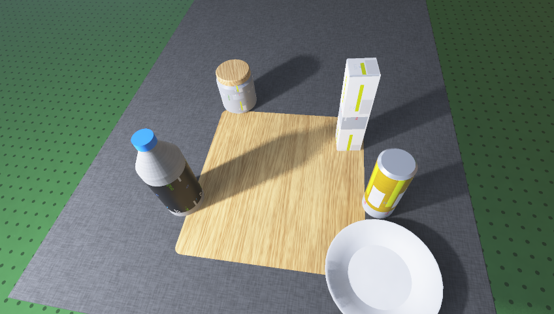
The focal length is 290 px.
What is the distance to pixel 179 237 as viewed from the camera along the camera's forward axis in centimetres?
49.8

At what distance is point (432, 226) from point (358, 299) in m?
0.176

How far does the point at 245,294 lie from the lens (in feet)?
1.442

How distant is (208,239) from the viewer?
0.493 metres

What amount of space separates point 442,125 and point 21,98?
2.377 m

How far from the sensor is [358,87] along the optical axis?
17.49 inches

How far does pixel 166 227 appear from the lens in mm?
511

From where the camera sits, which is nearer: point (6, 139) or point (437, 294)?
point (437, 294)

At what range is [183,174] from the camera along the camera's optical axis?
0.449 meters

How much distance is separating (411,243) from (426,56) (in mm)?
498

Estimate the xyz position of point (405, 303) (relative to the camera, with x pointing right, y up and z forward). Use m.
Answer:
(0.182, -0.207, 0.414)

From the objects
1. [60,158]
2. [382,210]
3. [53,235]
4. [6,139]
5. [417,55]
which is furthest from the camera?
[6,139]

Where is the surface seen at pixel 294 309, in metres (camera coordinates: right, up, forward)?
(0.026, -0.220, 0.424)

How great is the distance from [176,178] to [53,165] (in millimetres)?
1511

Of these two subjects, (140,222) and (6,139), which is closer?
(140,222)

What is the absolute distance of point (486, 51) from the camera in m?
1.833

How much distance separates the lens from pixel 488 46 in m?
1.857
